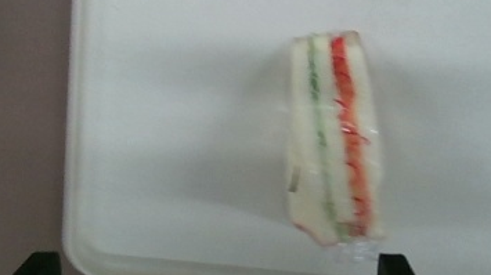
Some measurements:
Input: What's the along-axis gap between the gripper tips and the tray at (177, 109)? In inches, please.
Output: Roughly 9.4in ahead of the tips.
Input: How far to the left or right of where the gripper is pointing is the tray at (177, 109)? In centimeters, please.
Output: 5.0cm left.
